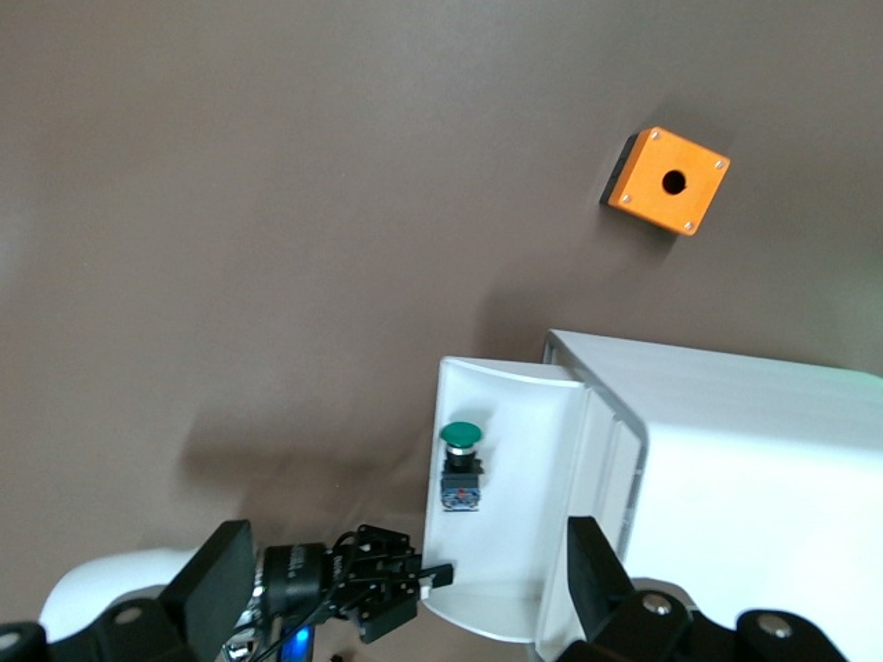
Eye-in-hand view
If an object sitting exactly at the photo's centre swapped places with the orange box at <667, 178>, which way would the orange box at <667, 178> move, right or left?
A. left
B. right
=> A. left
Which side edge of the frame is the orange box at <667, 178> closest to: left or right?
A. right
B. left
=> A. right
